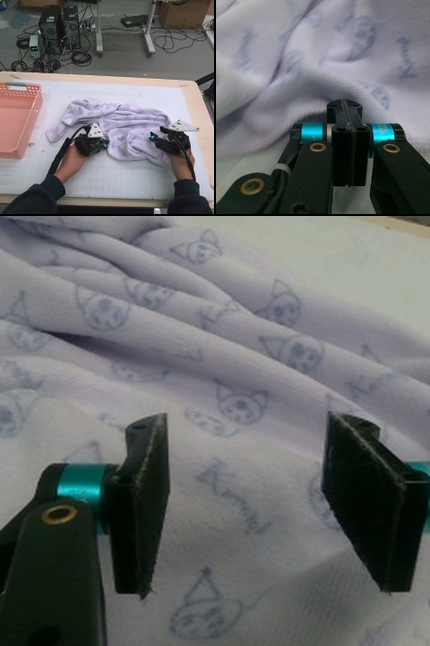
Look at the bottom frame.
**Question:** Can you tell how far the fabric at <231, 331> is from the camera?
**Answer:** Approx. 183mm

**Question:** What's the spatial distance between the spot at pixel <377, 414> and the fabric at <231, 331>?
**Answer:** Approx. 75mm

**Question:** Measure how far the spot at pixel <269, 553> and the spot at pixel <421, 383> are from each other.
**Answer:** Approx. 106mm

